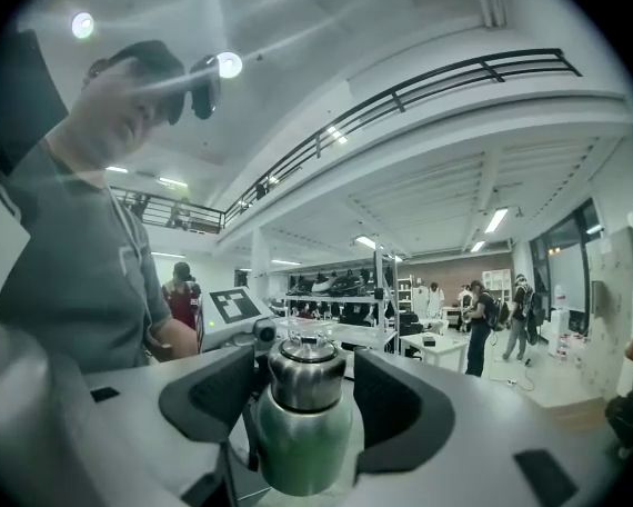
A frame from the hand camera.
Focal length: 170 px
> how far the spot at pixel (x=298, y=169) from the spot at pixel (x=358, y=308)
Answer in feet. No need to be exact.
The segment joining the spot at pixel (x=298, y=169) and the spot at pixel (x=358, y=308) has a length of 9 feet.
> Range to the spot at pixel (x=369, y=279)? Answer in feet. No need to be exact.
The picture puts the spot at pixel (x=369, y=279) at a depth of 7 feet.
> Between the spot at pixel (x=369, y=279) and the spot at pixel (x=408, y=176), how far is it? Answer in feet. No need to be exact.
The segment joining the spot at pixel (x=408, y=176) and the spot at pixel (x=369, y=279) has a length of 5 feet.
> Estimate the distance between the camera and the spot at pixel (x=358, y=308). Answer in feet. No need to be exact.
Looking through the camera, the spot at pixel (x=358, y=308) is about 8 feet away.
